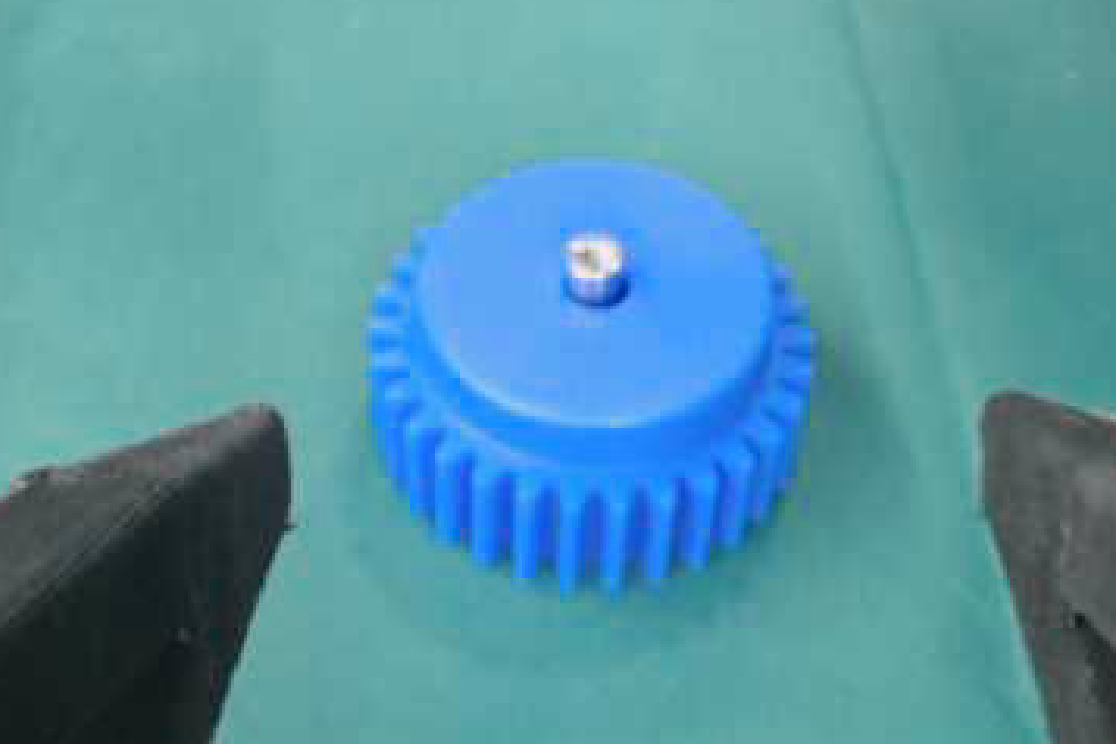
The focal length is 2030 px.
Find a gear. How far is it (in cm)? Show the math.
Position in the image: (592, 342)
Endpoints: (370, 376), (811, 376)
Apparent span = 811 - 370 = 441 px
Physical span ~ 9.0 cm
Depth = focal length * physical span / apparent span = 2030 * 9.0 / 441 = 41.4 cm
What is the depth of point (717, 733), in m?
0.39
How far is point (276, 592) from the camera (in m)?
0.41
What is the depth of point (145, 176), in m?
0.47
